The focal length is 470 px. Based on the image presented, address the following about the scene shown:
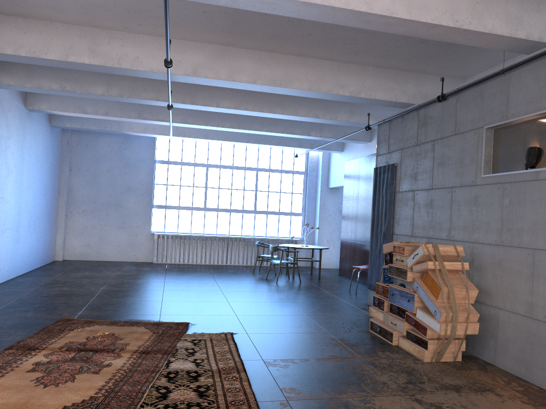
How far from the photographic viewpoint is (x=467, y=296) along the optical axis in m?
5.14

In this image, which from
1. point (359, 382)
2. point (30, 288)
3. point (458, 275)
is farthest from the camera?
point (30, 288)

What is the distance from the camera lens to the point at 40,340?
5.14 m

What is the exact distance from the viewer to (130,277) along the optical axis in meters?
10.5

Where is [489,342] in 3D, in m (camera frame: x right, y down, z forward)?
(2.22, 1.45, 5.34)

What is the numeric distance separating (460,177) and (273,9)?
318 cm

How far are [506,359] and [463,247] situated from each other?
56.3 inches

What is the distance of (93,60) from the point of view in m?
6.46

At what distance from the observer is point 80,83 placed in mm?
8108

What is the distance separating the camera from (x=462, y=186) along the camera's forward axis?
19.7ft

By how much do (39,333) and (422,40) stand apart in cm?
599

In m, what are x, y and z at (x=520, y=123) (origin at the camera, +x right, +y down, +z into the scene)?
(2.50, -1.01, 5.20)

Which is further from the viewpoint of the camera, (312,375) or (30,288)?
(30,288)

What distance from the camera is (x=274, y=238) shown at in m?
14.4

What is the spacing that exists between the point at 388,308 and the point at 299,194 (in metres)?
8.75

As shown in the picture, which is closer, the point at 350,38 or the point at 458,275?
the point at 458,275

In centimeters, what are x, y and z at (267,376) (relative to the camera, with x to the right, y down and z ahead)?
(-24, 153, 448)

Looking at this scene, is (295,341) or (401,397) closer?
(401,397)

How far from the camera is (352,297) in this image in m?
9.35

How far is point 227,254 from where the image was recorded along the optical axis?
46.1ft

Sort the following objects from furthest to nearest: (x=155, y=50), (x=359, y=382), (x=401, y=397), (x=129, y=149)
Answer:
(x=129, y=149) > (x=155, y=50) > (x=359, y=382) > (x=401, y=397)

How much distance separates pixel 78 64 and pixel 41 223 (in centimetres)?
621

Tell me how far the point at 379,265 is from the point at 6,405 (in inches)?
234
